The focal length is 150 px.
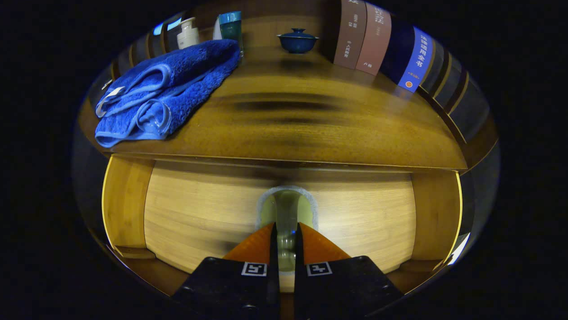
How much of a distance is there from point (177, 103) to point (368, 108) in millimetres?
163

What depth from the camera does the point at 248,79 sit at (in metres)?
0.14

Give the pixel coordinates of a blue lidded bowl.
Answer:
(297,40)

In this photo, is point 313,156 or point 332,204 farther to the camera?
point 332,204

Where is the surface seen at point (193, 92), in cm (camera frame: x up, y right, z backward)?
(6.5, -7.6, -9.5)

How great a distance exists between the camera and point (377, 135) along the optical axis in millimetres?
97

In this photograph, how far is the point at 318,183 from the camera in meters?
0.19

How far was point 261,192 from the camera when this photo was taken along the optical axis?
18.9 centimetres

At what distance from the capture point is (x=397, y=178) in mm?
189

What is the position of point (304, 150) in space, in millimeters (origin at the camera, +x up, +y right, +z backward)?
(7, 12, -89)

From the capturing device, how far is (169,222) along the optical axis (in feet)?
0.53

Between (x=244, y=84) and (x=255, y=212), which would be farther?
(x=255, y=212)

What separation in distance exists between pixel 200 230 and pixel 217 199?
0.196 ft

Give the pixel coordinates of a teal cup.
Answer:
(231, 26)

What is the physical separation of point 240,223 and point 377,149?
7.02 inches

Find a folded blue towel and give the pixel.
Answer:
(167, 91)

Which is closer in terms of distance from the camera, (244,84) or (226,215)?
(244,84)

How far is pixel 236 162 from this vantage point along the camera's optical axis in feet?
0.29

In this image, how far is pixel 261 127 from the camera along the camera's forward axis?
9.8 cm

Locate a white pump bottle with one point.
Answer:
(188, 33)

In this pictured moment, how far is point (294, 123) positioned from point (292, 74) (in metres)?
0.09
